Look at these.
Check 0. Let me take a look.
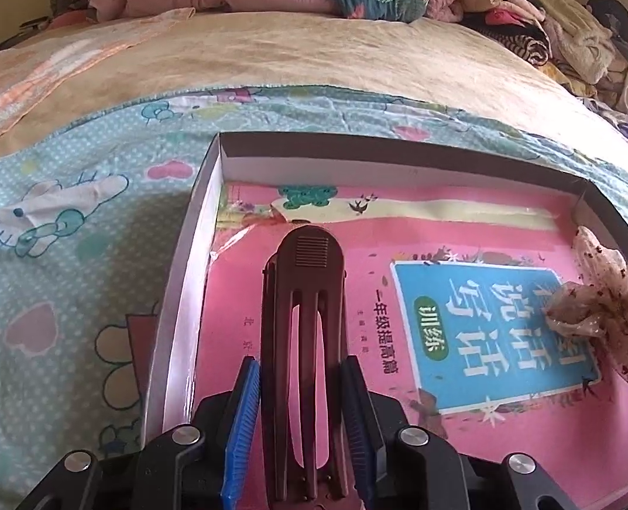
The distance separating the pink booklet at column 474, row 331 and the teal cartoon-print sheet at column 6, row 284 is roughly 10 in.
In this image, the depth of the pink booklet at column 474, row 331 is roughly 6 in.
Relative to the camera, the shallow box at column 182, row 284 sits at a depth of 5 in.
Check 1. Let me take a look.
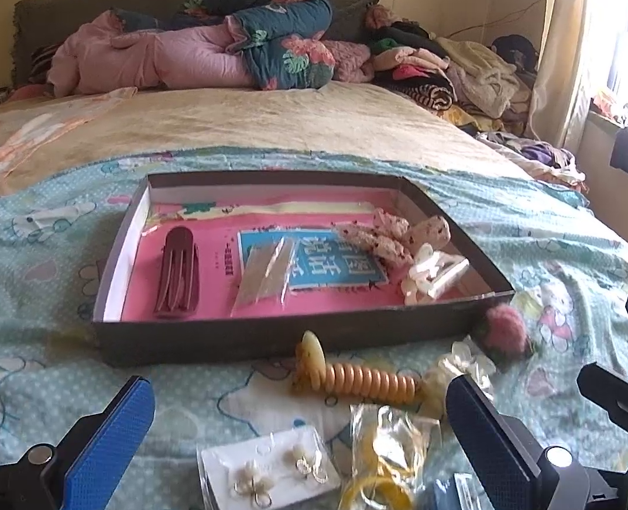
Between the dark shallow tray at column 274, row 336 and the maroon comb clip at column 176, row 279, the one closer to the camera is the dark shallow tray.
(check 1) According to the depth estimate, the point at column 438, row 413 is 8 in from the camera.
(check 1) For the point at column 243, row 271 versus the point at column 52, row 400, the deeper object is the point at column 243, row 271.
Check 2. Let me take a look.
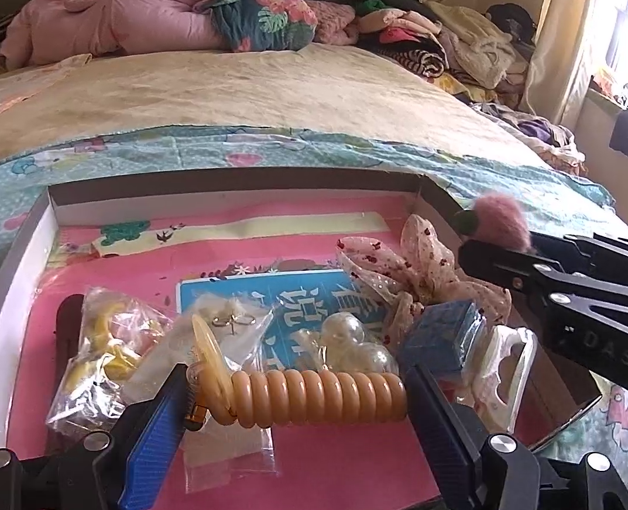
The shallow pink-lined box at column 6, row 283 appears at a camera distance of 5 in.
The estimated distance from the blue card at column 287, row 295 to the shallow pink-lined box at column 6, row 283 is 6 in.
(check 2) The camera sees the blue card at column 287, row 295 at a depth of 8 in.
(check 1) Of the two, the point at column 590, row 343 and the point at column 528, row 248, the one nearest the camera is the point at column 590, row 343.
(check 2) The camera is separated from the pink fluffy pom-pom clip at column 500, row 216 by 6 in.
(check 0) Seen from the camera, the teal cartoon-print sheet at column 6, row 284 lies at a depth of 6 in.
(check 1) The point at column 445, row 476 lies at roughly 6 in from the camera.
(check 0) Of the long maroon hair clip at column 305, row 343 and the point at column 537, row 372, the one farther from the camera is the point at column 537, row 372.
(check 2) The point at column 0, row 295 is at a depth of 5 in.
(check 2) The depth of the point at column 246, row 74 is 26 in.
